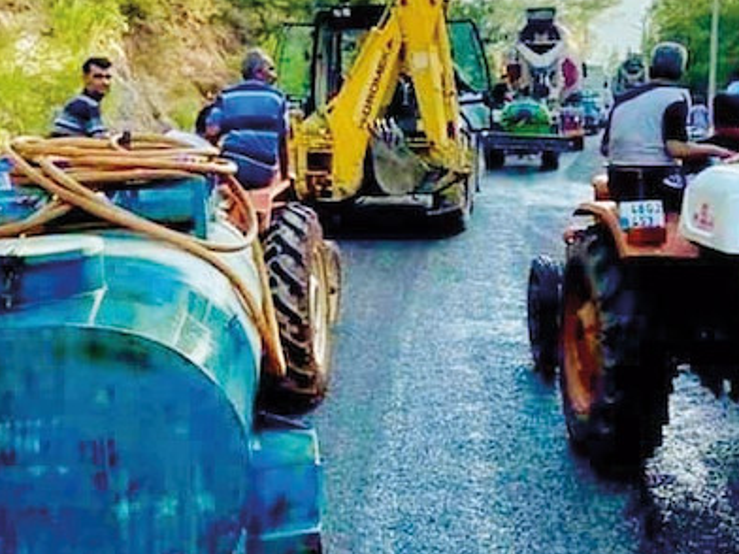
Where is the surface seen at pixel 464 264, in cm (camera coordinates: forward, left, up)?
(1123, -87, 11)

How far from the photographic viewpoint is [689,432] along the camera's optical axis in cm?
604

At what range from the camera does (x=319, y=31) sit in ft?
46.9

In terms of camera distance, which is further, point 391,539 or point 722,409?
point 722,409

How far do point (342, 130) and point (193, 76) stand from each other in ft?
29.3

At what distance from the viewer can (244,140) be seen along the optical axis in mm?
6673

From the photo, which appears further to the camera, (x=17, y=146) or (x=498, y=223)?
(x=498, y=223)

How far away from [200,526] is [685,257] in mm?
2631

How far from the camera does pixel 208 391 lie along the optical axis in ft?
10.0

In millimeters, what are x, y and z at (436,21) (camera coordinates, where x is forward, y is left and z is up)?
(12111, -661, 2528)

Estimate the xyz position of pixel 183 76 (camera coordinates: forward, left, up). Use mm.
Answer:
(20256, 3027, 3282)

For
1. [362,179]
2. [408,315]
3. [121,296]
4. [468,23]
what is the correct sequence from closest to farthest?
[121,296] → [408,315] → [362,179] → [468,23]

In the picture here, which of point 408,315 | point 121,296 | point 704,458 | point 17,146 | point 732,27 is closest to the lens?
point 121,296

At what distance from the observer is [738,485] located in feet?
17.4

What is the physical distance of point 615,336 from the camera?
16.7 ft

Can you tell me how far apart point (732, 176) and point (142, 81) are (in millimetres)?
14412

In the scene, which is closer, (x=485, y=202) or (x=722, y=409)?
(x=722, y=409)

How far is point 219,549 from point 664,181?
11.0ft

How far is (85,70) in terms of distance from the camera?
6.92 m

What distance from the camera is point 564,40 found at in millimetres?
32268

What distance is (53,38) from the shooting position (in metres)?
12.8

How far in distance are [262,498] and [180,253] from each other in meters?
0.91

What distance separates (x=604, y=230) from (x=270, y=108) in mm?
3060
